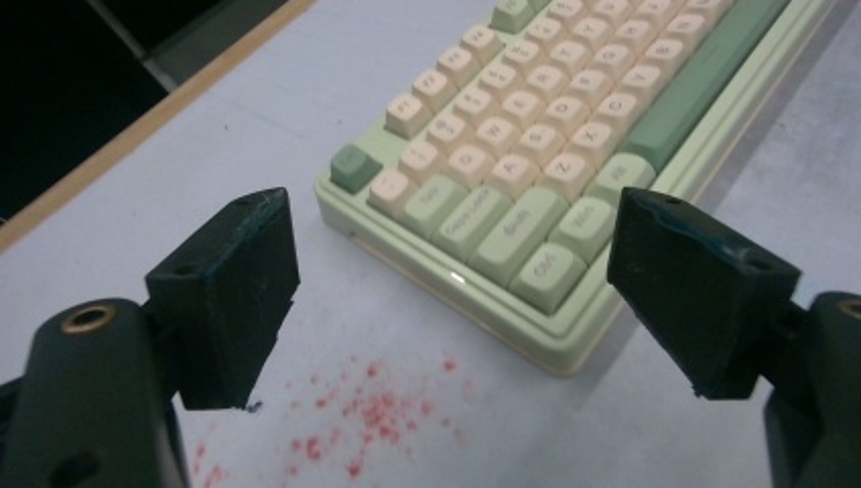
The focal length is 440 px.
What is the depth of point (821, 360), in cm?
6.1
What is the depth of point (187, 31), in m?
1.431
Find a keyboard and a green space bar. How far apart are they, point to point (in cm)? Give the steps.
Keyboard: at (589, 96), depth ≈ 18.7 cm
Green space bar: at (665, 127), depth ≈ 16.6 cm
Gap across the image ≈ 2.8 cm
Depth gap = 18.7 − 16.6 = 2.1 cm
Straight-line distance = √(gap across the image² + depth gap²) = √(2.8² + 2.1²) = 3.5 cm
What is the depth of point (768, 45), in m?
0.183
